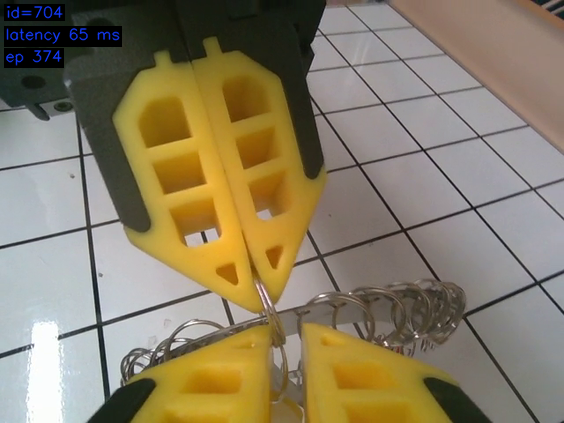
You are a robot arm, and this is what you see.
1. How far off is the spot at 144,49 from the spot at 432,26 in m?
0.752 metres
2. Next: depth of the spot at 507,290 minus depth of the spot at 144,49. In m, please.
0.262 metres
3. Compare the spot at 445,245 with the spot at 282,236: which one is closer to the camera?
the spot at 282,236
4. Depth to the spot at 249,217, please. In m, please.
0.087 metres
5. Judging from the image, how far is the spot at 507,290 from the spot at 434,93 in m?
0.327 metres
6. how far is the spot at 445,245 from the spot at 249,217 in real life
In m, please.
0.331 metres
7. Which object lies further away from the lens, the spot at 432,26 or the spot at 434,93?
the spot at 432,26
